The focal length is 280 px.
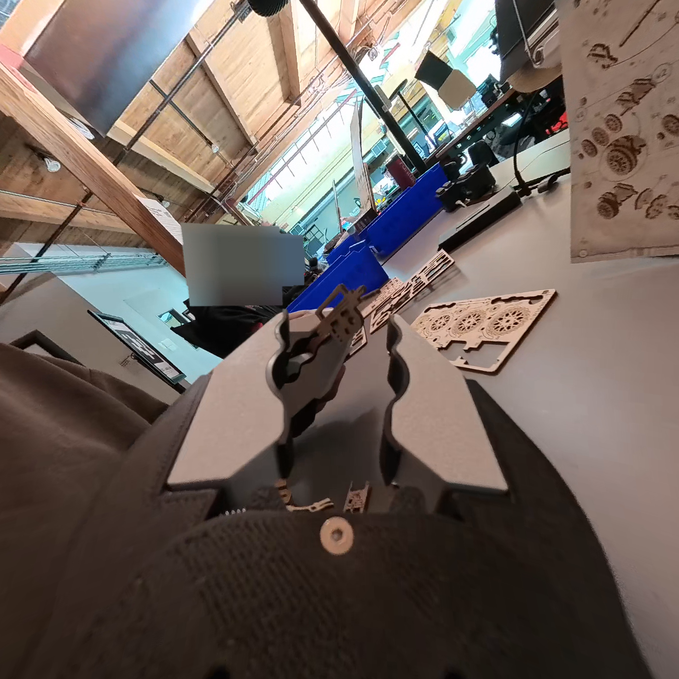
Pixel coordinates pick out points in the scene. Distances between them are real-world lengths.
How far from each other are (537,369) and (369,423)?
15.2 centimetres

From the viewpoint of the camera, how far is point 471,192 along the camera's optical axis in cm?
61.4

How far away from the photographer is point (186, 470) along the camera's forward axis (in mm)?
64

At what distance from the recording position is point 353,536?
2.01 inches

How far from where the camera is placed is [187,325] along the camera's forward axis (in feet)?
4.259

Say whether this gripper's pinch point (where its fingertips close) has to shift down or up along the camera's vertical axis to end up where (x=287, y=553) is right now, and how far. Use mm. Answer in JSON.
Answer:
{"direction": "down", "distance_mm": 50}

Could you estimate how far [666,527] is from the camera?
0.330 feet

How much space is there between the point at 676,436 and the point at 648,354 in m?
0.049

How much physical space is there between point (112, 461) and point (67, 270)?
477.3 cm

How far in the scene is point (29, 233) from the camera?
11.278 feet

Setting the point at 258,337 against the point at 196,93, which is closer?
the point at 258,337

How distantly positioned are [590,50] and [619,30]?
0.014 meters

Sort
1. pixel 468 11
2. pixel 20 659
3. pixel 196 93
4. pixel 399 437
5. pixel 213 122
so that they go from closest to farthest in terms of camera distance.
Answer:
1. pixel 399 437
2. pixel 20 659
3. pixel 196 93
4. pixel 213 122
5. pixel 468 11

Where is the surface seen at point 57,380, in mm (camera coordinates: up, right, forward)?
(-41, -282, 285)

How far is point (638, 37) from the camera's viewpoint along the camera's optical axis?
15.2 centimetres

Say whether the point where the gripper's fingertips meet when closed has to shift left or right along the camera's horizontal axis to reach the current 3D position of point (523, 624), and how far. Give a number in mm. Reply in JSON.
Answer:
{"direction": "right", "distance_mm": 26}

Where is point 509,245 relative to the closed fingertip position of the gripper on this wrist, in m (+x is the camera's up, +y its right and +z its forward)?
(0.101, 0.208, 0.196)

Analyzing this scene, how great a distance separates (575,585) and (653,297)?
0.198 m

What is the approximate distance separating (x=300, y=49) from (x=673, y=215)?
6219 millimetres

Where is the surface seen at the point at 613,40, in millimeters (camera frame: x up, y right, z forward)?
(168, 154, 160)

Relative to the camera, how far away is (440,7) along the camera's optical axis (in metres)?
4.958

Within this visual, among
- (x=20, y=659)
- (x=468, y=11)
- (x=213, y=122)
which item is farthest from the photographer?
(x=468, y=11)

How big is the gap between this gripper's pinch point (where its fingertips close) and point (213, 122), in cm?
581.8

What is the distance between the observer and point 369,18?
4.880 metres

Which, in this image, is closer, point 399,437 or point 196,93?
point 399,437

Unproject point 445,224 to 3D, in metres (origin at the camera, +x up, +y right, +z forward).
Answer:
(0.264, 0.242, 0.654)

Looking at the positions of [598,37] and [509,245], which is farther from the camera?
[509,245]
